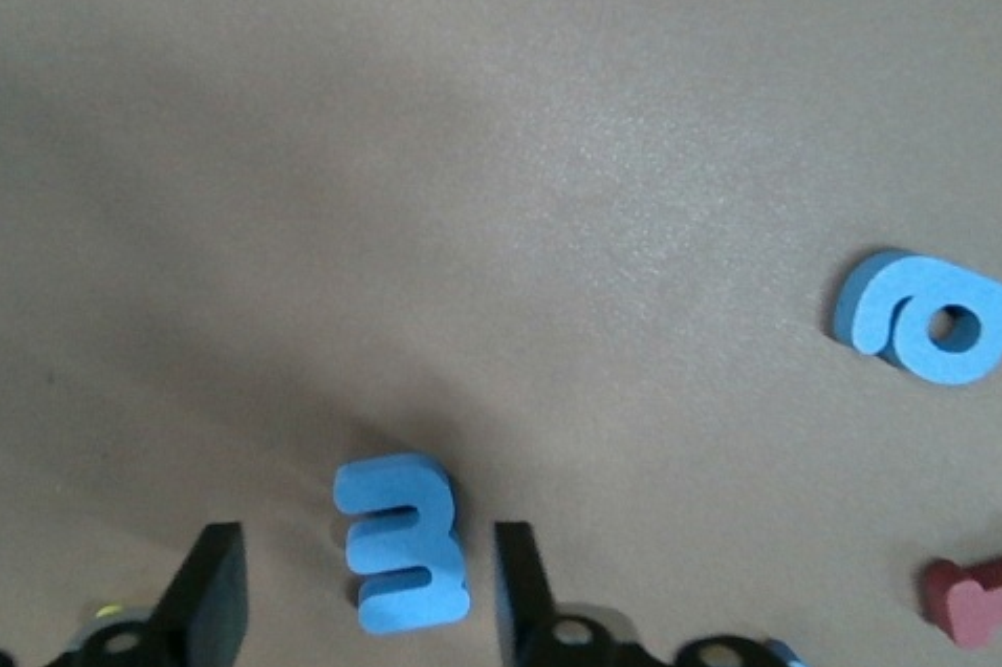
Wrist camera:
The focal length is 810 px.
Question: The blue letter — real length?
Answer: ~3.7 centimeters

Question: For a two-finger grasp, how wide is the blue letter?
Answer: ~2.3 centimeters

